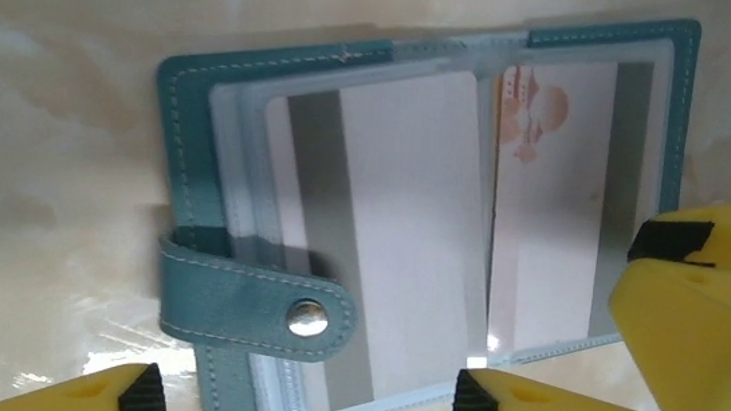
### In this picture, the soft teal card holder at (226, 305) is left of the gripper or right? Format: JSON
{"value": "left"}

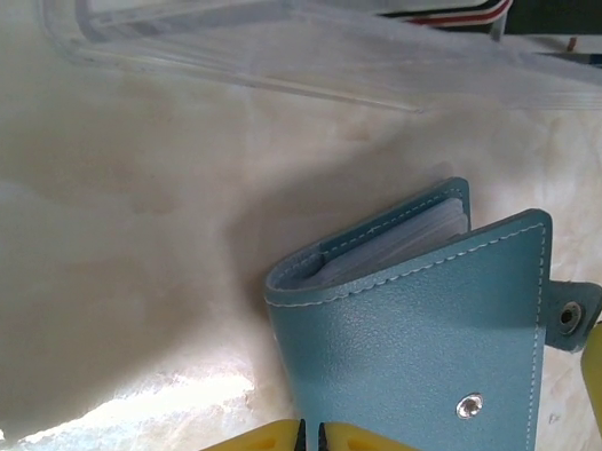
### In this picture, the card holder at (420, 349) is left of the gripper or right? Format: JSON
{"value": "right"}

